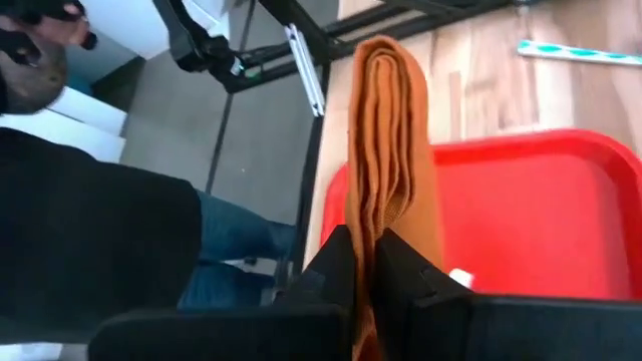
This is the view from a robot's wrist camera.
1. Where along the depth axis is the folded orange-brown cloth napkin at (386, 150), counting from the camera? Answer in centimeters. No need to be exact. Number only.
9
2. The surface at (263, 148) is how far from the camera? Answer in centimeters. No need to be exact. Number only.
175
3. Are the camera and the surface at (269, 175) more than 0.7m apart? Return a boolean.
True
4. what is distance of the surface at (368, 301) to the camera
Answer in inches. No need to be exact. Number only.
3
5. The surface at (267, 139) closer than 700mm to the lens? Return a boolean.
False
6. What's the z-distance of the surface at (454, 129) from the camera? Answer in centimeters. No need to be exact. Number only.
43
